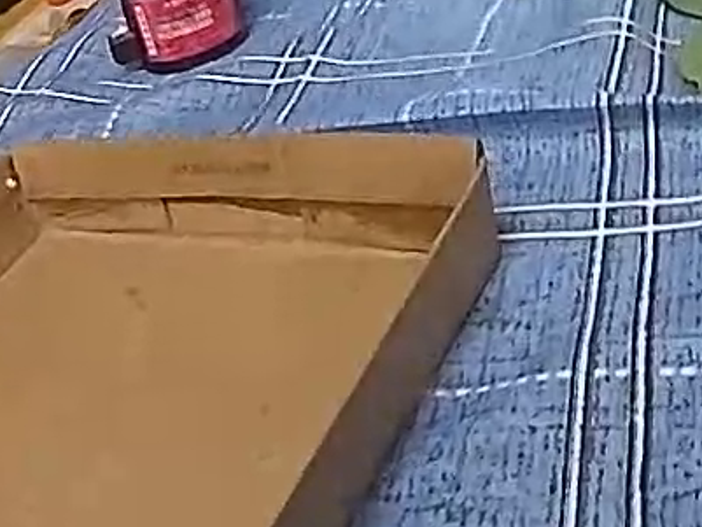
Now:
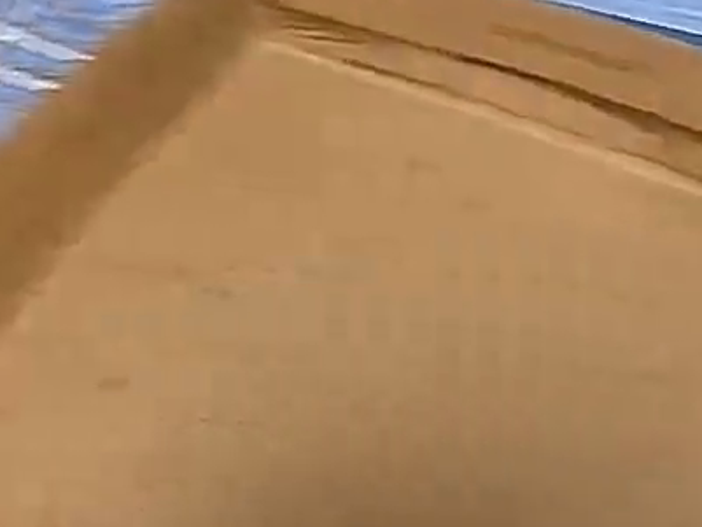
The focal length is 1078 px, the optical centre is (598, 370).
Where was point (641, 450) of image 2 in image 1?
[226, 456]
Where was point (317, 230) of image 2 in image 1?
[43, 352]
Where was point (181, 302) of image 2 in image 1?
out of view
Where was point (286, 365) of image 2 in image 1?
out of view
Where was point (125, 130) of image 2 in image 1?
out of view
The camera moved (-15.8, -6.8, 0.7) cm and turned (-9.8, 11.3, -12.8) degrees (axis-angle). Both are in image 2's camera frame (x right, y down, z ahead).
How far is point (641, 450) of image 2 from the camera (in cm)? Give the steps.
Match in image 1: (226, 456)
Lens distortion: too large to triangulate
Depth by eye ≈ 24.1 cm
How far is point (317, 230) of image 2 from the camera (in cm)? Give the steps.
Match in image 1: (43, 352)
Lens distortion: too large to triangulate
Depth by eye ≈ 26.3 cm
